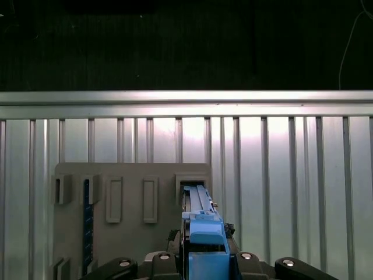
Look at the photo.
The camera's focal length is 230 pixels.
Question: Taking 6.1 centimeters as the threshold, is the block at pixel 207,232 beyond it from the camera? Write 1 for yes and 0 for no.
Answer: 1

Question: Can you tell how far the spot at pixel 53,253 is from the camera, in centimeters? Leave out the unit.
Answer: 29.8

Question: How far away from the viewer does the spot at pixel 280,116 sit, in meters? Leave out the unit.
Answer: 0.322

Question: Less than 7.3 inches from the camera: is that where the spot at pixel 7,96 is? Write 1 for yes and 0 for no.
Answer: 0

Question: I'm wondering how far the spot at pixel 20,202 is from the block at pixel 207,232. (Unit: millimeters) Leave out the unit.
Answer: 296

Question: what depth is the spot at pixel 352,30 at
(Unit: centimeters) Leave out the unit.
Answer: 119.1

